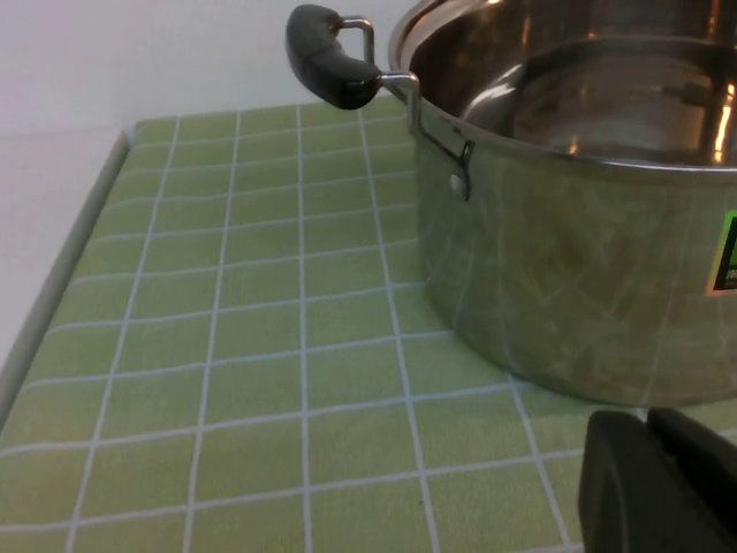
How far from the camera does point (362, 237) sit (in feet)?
1.484

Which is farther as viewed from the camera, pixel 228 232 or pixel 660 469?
pixel 228 232

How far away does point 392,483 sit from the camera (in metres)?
0.303

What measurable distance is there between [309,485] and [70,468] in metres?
0.115

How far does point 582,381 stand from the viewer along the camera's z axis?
1.036 ft

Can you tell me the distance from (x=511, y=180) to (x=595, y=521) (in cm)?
17.9

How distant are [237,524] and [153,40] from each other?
427 millimetres

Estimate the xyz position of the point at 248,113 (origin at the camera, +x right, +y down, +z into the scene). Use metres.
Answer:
(-0.103, -0.153, 0.621)

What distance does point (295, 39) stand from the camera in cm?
27.7

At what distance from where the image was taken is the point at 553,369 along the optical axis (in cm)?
32.0

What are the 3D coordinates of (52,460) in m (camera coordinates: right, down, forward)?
(-0.148, 0.083, 0.333)

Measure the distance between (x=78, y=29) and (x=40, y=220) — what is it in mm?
168

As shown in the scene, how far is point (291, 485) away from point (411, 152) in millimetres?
303

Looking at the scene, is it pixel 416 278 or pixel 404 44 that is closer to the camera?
pixel 404 44

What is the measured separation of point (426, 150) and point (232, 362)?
15.6 centimetres

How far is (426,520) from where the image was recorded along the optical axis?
11.28 inches

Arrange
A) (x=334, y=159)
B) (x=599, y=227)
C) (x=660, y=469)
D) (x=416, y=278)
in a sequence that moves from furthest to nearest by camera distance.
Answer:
(x=334, y=159)
(x=416, y=278)
(x=599, y=227)
(x=660, y=469)

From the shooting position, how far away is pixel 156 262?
45.4cm

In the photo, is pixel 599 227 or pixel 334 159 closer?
pixel 599 227

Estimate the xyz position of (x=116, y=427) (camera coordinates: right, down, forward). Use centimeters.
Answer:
(-12.1, 7.0, 34.5)

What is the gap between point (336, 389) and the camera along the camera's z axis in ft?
1.145

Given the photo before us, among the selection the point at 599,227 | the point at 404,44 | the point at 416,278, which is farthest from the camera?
the point at 416,278

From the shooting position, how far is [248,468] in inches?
12.49
